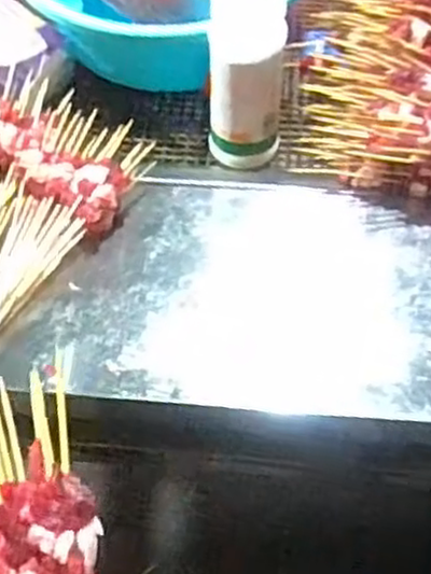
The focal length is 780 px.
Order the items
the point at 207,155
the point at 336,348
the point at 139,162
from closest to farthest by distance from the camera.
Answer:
the point at 336,348
the point at 139,162
the point at 207,155

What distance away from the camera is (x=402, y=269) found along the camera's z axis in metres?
0.663

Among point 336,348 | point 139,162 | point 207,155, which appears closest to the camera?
point 336,348

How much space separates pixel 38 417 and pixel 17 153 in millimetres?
231

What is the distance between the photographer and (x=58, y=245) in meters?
0.657

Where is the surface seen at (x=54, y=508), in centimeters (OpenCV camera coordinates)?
(-6.2, 8.5, 29.4)

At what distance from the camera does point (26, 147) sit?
0.679 metres

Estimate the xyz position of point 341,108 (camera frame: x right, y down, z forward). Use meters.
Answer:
(0.116, -0.164, 0.736)

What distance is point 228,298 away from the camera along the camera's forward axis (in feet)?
2.122

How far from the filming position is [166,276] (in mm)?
660

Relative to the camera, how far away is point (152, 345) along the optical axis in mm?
614

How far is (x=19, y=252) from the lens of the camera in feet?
2.136

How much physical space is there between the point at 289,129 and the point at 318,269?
17.0cm

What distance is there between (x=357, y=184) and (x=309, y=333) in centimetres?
16.1

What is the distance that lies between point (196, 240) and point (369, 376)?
194 millimetres

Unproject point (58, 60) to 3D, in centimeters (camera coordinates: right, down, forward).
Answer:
(-15.6, -22.3, 78.9)

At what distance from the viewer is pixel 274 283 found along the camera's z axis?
0.659m

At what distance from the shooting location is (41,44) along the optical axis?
77.1 centimetres

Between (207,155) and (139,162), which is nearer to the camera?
(139,162)

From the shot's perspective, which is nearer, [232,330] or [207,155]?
[232,330]

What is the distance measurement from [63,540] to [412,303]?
1.390ft

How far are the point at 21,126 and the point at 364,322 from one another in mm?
337
